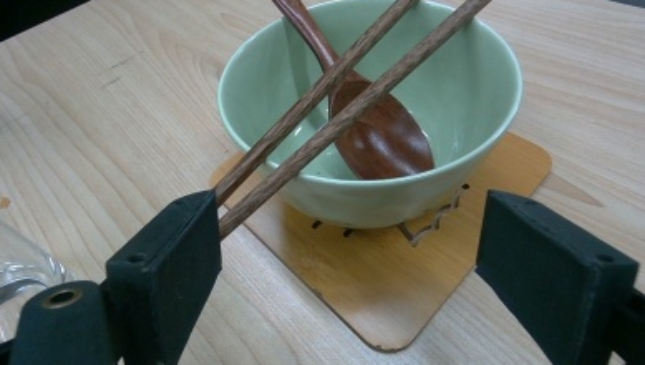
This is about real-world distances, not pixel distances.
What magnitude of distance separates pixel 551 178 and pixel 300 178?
0.470ft

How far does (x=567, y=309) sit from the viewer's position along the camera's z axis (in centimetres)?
6.9

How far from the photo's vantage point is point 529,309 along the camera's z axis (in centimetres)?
8.0

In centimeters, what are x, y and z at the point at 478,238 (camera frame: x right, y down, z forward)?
(7.2, 2.6, 16.7)

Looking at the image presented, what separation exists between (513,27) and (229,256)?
0.26 metres

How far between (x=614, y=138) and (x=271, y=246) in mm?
195

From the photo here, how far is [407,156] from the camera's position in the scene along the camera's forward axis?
16.7cm

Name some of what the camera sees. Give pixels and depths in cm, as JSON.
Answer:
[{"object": "dark wooden spoon", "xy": [378, 133], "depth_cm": 17.1}, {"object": "bowl", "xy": [433, 88], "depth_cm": 18.7}]

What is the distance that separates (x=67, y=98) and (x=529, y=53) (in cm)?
34.8

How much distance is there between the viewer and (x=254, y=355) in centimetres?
15.0

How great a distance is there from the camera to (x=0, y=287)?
6.87 inches

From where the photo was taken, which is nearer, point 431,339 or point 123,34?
point 431,339

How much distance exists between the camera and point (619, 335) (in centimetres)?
6.4

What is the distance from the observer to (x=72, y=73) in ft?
1.00

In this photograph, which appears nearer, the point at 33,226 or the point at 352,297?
the point at 352,297

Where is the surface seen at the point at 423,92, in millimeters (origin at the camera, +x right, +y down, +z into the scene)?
(54, -48, 193)

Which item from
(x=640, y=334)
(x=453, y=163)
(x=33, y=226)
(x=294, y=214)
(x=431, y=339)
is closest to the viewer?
(x=640, y=334)

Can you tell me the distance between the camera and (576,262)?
0.218ft
